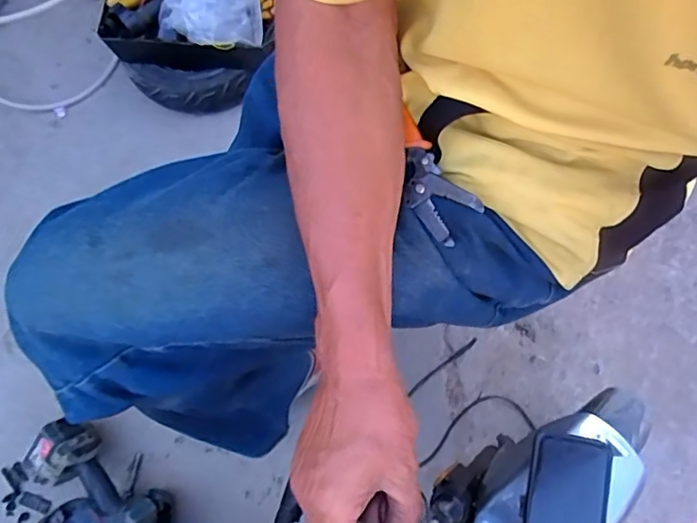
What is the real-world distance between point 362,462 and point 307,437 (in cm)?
4.7

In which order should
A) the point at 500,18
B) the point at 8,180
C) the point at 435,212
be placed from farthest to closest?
the point at 8,180 → the point at 435,212 → the point at 500,18

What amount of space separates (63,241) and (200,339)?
0.12 m

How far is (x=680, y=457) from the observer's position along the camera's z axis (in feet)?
3.04

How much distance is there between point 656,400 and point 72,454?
970mm

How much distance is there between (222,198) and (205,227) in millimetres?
27

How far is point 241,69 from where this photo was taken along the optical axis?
1.08m

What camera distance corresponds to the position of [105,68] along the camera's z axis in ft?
3.79

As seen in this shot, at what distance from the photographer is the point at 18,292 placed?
0.41m

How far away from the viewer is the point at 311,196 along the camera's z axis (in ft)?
1.21

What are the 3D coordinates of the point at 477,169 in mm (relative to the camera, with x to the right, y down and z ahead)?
(96, -69, 400)

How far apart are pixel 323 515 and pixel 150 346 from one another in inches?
7.73

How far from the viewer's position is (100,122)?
112.8 centimetres

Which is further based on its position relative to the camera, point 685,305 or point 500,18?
point 685,305

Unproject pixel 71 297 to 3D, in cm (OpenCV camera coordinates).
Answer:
(-19.4, 2.4, 40.1)

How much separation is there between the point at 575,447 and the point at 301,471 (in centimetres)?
36.1

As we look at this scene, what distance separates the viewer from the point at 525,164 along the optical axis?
15.30 inches

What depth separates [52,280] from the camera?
0.40 metres

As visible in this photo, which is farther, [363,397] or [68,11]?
[68,11]

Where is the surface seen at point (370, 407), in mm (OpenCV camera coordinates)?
(15, 91, 352)

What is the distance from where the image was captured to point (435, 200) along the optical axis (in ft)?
1.34

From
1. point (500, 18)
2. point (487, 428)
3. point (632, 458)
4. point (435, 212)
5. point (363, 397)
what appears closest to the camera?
point (500, 18)

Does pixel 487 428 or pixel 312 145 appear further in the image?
pixel 487 428
